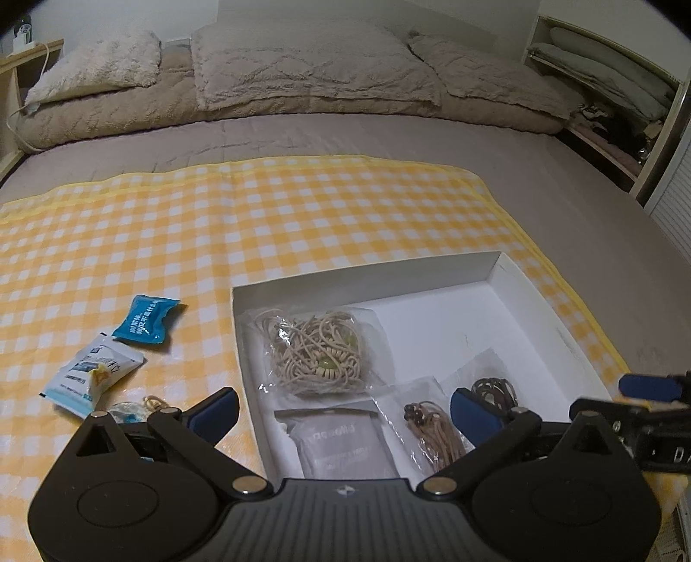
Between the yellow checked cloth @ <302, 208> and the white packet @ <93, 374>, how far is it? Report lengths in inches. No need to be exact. Looks like 13 in.
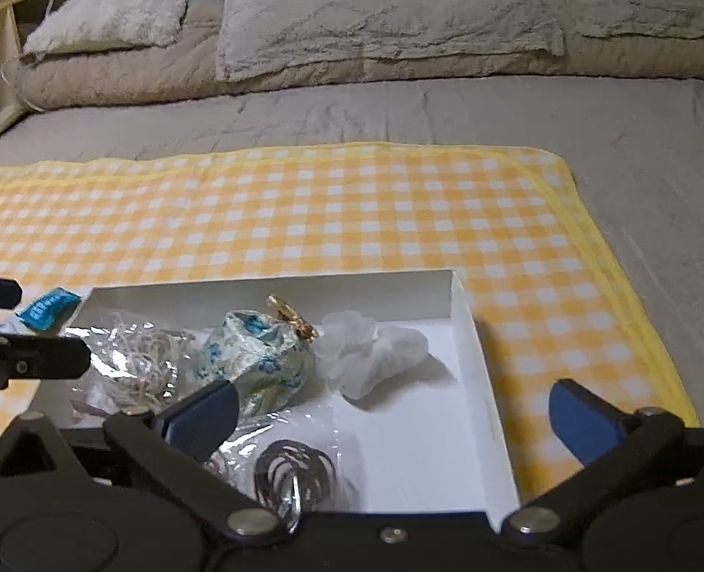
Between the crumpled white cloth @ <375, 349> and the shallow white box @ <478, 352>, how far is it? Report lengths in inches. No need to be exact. Looks like 3 in.
